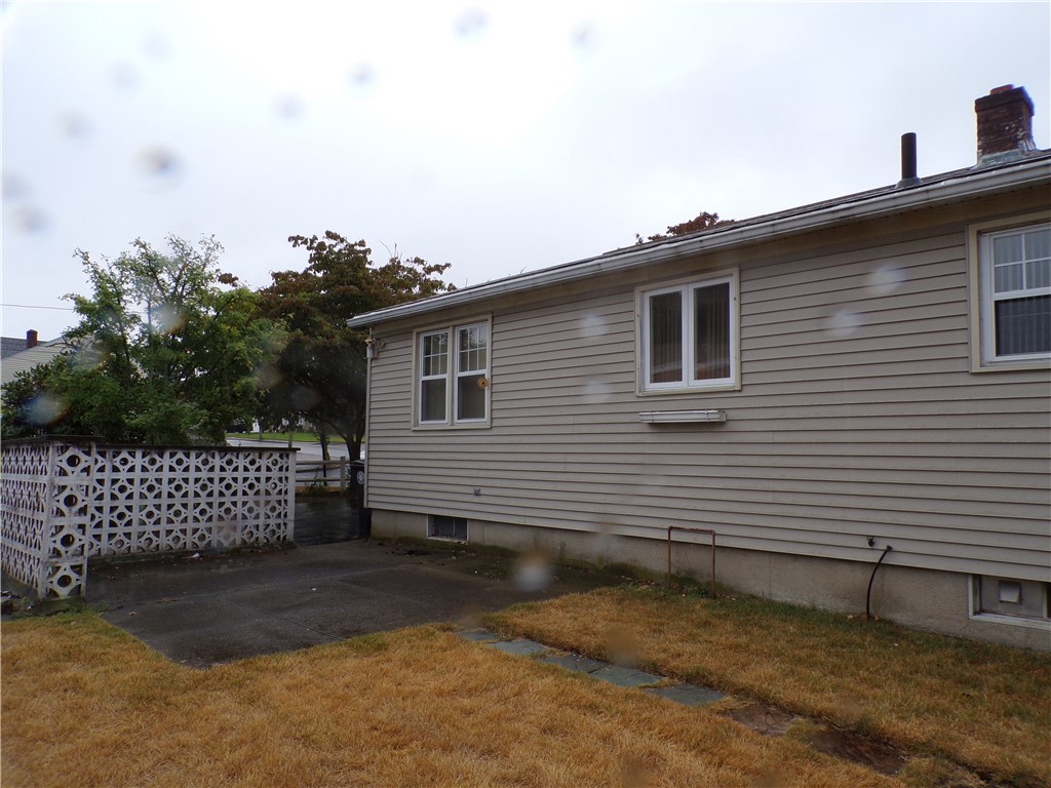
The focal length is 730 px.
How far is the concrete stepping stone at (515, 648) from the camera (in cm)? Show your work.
Endpoints: (489, 644), (547, 653)
Physical size ≈ 38.8 cm
Size in the image = sqrt((547 - 489)^2 + (653 - 644)^2) = 59 px
Distance from the camera = focal length * physical size / size in the image = 730 * 38.8 / 59 = 480.1 cm
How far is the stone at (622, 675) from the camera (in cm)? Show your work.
Endpoints: (594, 671), (657, 683)
Physical size ≈ 37.1 cm
Size in the image = sqrt((657 - 594)^2 + (683 - 671)^2) = 64 px
Distance from the camera = focal length * physical size / size in the image = 730 * 37.1 / 64 = 423.2 cm
